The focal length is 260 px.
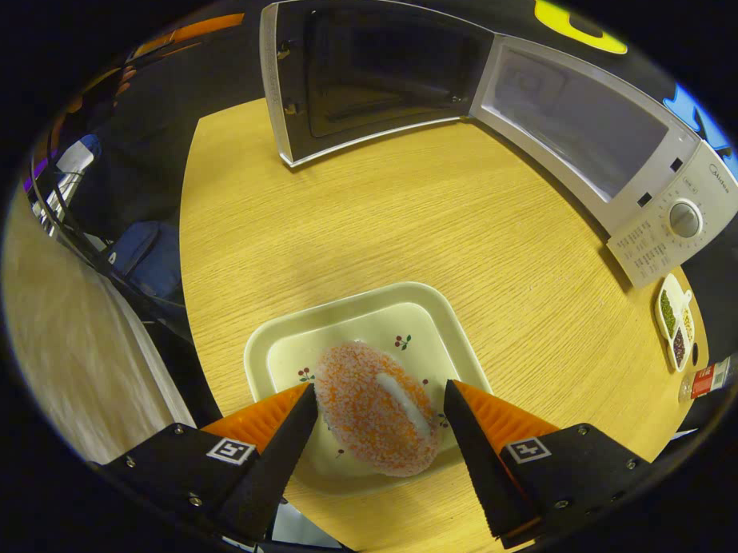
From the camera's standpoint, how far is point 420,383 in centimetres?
15.5

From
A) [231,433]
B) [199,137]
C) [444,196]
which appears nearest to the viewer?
[231,433]

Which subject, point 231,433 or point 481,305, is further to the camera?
point 481,305

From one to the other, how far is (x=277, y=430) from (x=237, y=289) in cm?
13.3

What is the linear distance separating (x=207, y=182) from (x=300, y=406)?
0.968 feet

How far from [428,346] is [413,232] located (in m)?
0.109

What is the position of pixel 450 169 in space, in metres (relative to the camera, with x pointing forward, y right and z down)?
(0.266, 0.094, -0.143)

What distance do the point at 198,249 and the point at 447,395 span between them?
0.247 meters

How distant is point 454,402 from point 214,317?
0.183 m

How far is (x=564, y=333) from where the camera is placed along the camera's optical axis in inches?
7.03

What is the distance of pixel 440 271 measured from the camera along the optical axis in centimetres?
20.1

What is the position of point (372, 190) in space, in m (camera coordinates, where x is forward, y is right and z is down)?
(0.240, 0.003, -0.096)

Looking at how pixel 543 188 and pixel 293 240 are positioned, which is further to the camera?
pixel 543 188

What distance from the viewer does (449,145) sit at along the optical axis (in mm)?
295

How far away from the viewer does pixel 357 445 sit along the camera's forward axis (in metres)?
0.120

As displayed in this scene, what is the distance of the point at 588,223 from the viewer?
0.254m

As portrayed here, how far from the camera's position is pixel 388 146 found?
280mm

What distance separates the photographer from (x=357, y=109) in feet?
0.730

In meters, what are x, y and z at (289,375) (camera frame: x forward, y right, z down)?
(0.157, -0.055, 0.077)

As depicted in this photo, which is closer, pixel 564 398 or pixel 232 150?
pixel 564 398

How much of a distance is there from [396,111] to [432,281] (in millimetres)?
244

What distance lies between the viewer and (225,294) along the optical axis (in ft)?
0.605

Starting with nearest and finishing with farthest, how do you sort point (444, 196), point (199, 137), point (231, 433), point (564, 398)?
1. point (231, 433)
2. point (564, 398)
3. point (444, 196)
4. point (199, 137)
